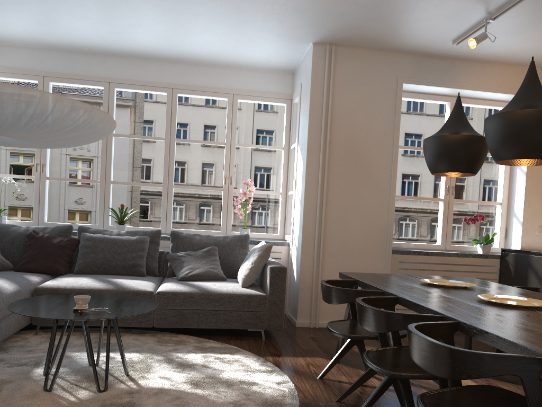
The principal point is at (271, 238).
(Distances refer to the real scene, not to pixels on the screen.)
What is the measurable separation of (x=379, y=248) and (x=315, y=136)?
1301mm

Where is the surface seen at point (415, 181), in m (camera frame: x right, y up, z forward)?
(15.57, 6.17, 50.52)

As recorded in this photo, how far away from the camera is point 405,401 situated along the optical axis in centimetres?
272

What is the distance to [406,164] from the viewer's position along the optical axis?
50.7 meters

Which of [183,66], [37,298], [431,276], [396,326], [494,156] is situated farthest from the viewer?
[183,66]

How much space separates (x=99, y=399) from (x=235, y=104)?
3788 mm

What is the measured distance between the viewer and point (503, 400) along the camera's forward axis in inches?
70.0

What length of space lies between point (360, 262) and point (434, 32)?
87.1 inches

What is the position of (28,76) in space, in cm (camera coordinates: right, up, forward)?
(-263, 176, 508)

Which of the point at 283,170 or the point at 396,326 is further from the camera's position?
the point at 283,170

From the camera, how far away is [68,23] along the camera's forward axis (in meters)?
4.42

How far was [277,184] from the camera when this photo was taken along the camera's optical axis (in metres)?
58.1

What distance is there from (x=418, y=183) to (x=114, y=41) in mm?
49024

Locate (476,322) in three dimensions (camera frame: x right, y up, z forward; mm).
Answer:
(824, -336, 1880)

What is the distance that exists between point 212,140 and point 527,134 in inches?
2306

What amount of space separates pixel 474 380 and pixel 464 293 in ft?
3.01

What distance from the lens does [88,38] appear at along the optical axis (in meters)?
4.78

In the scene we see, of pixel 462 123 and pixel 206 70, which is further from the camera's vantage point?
pixel 206 70

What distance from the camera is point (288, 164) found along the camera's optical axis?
555 centimetres

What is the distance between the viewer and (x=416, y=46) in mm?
4512

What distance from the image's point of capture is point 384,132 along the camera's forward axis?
4.71m

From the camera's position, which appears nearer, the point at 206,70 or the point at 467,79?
the point at 467,79

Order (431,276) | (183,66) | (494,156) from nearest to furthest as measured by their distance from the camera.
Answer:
(494,156) → (431,276) → (183,66)
